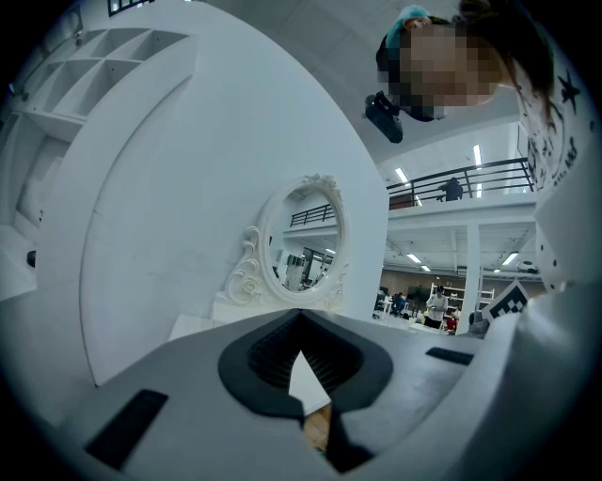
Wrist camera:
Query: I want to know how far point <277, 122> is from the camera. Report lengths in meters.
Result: About 0.651 meters from the camera.
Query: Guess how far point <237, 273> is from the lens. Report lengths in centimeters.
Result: I'd estimate 52.5 centimeters.
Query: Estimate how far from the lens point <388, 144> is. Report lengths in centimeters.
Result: That's 356.6 centimeters.
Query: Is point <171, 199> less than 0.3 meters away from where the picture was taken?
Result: Nope.
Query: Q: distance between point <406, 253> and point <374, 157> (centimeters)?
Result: The distance is about 365.2 centimeters.
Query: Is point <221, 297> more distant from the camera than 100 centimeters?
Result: Nope.
